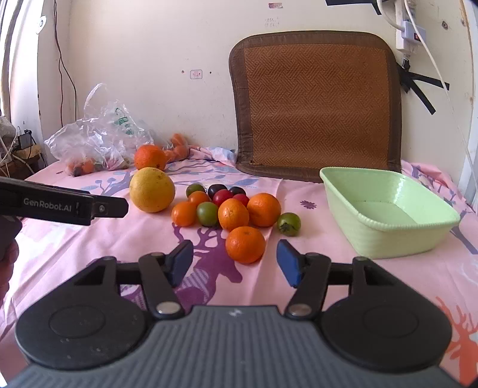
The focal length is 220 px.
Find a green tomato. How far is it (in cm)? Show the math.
Position in the image: (289, 224)
Opposite edges: (278, 219), (300, 228)
Apparent size = √((300 − 278)² + (228 − 219)²) = 24 px
Physical size ≈ 2.6 cm
Depth = focal length × physical size ÷ apparent size = 220 × 2.6 ÷ 24 = 23.8 cm
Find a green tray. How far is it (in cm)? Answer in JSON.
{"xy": [385, 213], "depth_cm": 28.2}
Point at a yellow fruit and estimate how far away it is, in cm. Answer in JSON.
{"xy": [151, 189], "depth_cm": 27.3}
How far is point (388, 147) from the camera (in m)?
0.40
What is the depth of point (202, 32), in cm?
44.4
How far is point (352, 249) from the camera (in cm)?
21.9
